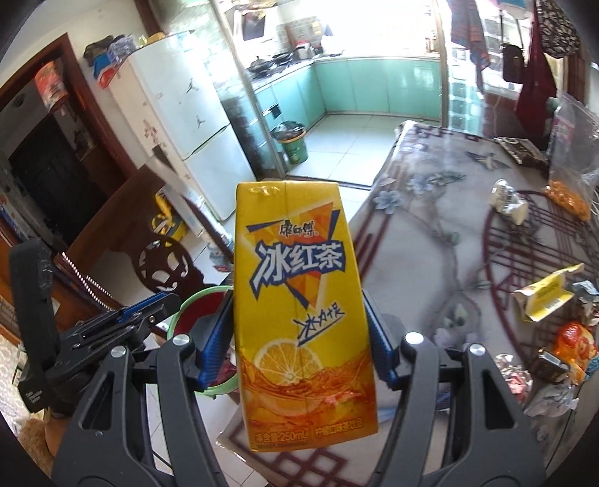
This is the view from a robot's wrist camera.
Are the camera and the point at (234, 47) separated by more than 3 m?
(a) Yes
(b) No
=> (b) No
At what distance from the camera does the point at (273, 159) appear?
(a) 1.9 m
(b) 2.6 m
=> (a) 1.9 m
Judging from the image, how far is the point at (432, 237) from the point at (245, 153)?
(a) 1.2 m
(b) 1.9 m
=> (b) 1.9 m
